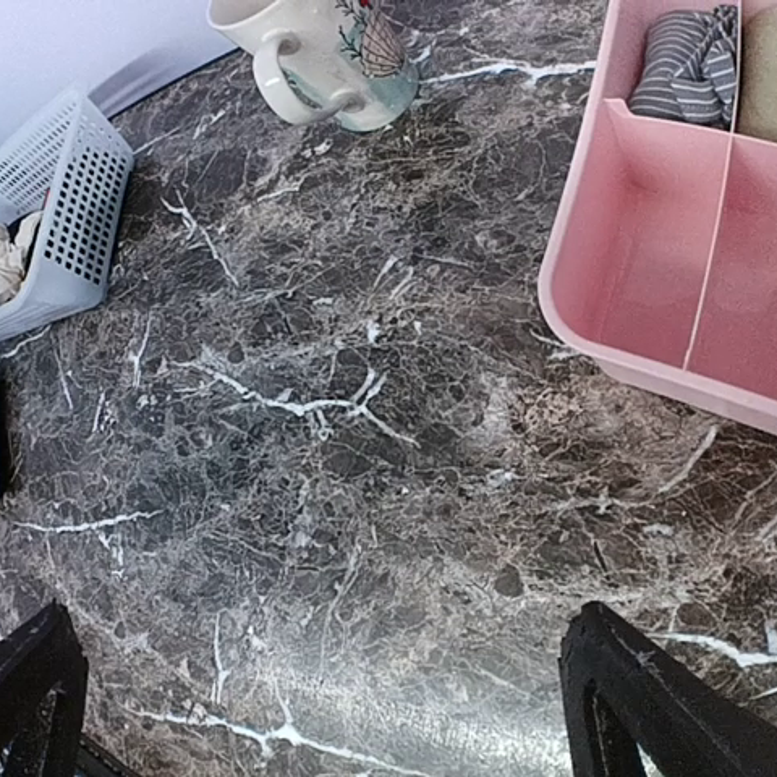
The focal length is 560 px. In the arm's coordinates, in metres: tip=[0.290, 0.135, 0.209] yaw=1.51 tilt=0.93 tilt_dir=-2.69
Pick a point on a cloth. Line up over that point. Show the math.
Cloth: pixel (688, 80)
Where the gripper would land: (541, 597)
Offset right in the picture: about 0.126 m
Offset up in the picture: about 0.213 m
Picture right, in the arm's axes = (cos(yaw), sin(yaw)) = (cos(1.51), sin(1.51)) = (0.061, 0.998)
Picture up, in the arm's axes = (-sin(yaw), cos(yaw)) = (-0.998, 0.061)
Move = offset right * picture right + offset up * picture up = 0.126 * (0.061, 0.998) + 0.213 * (-0.998, 0.061) = (-0.205, 0.139) m
Target = tip + move = (0.290, 0.135) + (-0.205, 0.139) = (0.085, 0.274) m
Distance to move = sqrt((-0.205)^2 + 0.139^2) = 0.248 m
Lined up to begin with (within 0.02 m)? 0.248 >= 0.02, so no
